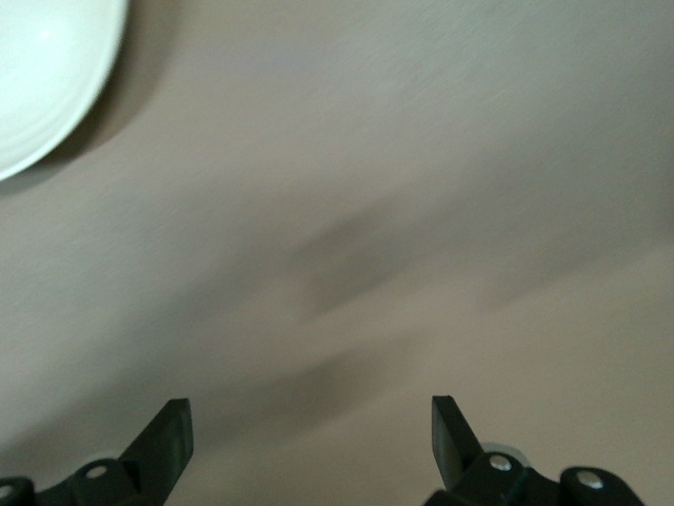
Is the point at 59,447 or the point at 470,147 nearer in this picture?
the point at 470,147

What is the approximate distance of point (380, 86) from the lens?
19.3 centimetres

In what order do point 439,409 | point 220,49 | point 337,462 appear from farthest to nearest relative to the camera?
point 337,462
point 220,49
point 439,409

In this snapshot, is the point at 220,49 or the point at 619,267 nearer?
the point at 220,49

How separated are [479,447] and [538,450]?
0.171m

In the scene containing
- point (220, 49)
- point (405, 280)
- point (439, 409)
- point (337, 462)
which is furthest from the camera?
point (337, 462)

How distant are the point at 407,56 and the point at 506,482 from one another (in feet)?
0.573

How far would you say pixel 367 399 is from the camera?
0.774 feet

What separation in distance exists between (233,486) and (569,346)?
0.217m

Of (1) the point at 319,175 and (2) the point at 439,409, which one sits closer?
(2) the point at 439,409

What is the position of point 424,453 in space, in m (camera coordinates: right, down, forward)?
(0.052, 0.122, 0.247)

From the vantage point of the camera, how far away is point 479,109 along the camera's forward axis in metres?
0.197

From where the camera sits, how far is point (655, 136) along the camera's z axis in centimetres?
20.3

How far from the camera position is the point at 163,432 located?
12.6 cm

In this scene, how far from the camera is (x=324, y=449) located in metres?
0.244

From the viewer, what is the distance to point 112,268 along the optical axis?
210mm

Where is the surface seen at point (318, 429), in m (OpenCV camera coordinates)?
(-0.012, 0.103, 0.240)

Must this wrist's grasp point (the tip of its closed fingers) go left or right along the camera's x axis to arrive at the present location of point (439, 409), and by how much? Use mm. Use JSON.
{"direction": "right", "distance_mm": 44}

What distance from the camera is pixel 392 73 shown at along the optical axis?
19.2 cm

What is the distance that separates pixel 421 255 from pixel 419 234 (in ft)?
0.038

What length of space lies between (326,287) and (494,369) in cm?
10.9

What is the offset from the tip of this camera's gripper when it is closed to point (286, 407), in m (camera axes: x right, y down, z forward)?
(-0.019, 0.029, 0.072)

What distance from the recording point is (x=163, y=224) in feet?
0.675

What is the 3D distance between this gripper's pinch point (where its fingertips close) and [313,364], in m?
0.065

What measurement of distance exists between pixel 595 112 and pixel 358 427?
21.2 cm

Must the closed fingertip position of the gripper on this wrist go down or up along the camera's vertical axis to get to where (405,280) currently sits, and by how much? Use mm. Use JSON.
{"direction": "up", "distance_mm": 46}

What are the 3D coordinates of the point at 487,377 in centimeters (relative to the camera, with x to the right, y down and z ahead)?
(8.6, 7.1, 23.6)
